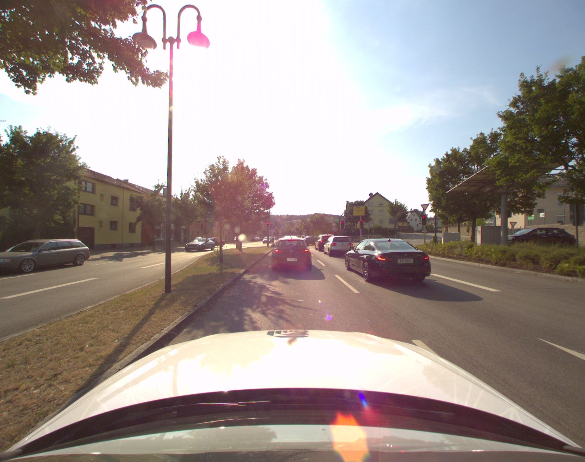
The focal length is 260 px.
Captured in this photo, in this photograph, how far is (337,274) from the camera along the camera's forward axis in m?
10.0

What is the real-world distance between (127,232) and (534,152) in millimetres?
35630

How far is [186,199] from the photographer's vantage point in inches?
1489

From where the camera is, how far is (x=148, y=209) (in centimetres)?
2600

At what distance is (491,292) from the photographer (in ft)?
21.9

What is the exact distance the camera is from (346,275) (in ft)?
31.7

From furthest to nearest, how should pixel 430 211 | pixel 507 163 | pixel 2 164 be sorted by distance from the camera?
1. pixel 430 211
2. pixel 2 164
3. pixel 507 163

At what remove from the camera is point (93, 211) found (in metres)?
24.9

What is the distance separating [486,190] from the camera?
16498mm

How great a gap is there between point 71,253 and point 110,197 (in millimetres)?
17239

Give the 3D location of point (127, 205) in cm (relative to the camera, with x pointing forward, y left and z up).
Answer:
(3012, 2004, 299)

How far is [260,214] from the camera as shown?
22032 mm

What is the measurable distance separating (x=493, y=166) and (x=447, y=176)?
28.2 ft

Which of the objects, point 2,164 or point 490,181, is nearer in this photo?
point 2,164

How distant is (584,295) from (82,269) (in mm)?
18005

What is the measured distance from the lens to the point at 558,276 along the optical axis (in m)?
8.53

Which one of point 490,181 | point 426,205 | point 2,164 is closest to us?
point 2,164

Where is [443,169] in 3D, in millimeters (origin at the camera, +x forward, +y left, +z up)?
(18764, -10748, 4367)

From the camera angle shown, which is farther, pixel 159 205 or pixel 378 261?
pixel 159 205

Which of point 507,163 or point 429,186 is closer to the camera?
point 507,163

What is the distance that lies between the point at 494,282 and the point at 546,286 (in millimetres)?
1117

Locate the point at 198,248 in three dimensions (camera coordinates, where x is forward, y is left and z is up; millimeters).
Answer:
(25908, 9754, -1736)

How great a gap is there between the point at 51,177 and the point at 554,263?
2629 cm
